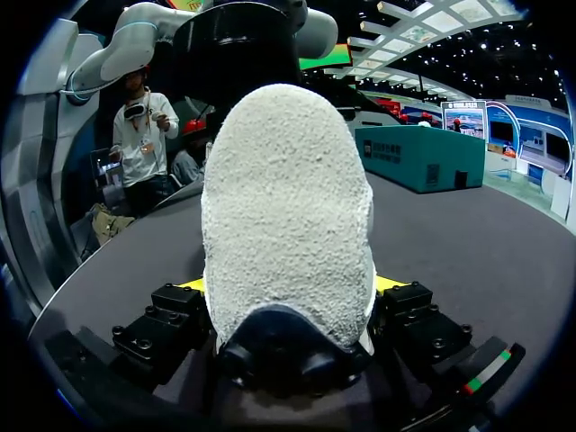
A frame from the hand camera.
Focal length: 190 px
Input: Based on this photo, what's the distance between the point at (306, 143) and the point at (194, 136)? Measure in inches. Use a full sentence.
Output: The straight-line distance between the point at (306, 143) and the point at (194, 136) is 73.9 inches.
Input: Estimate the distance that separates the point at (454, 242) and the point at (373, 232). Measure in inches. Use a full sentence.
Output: Between the point at (454, 242) and the point at (373, 232), the distance is 4.3 inches.
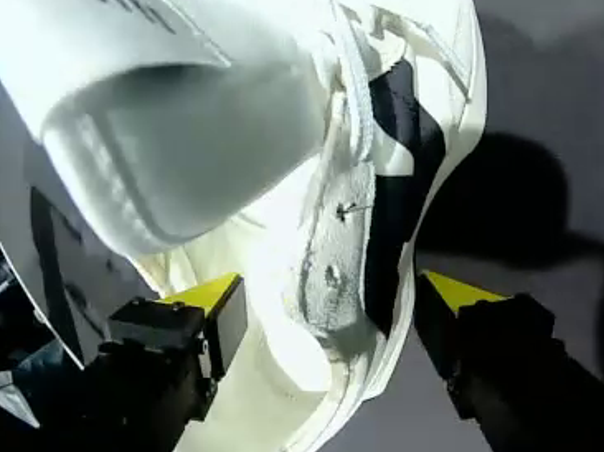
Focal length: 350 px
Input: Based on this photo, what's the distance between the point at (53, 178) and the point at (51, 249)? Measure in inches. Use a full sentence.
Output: The straight-line distance between the point at (53, 178) and the point at (51, 249) is 4.1 inches.
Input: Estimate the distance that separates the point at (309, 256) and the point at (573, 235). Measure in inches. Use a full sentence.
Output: Between the point at (309, 256) and the point at (573, 235), the distance is 5.5 inches.
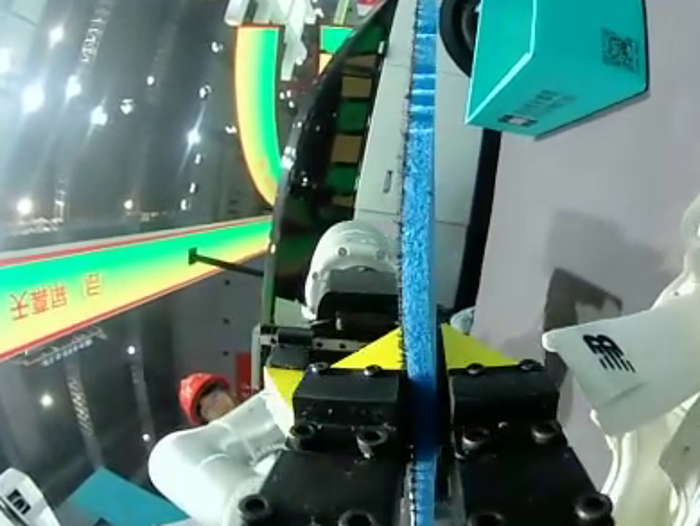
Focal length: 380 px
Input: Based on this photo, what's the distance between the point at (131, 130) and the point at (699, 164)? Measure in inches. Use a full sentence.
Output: The straight-line distance between the point at (131, 130) and the point at (699, 164) is 244.5 inches.
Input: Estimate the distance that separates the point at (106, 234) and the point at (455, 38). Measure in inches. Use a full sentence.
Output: Between the point at (106, 234) and the point at (455, 38), the distance is 210.6 inches.
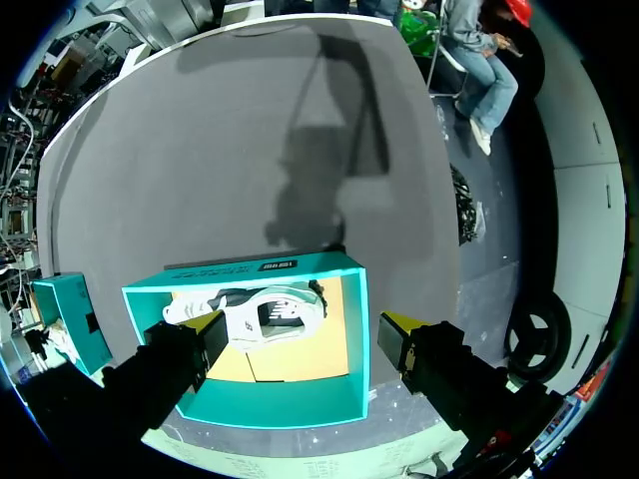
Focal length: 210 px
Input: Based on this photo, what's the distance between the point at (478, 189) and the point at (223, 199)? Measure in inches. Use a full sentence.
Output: The straight-line distance between the point at (478, 189) and the point at (223, 199) is 66.4 inches.
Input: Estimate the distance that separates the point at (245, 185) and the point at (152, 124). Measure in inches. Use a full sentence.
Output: Between the point at (245, 185) and the point at (152, 124), the distance is 12.2 inches.
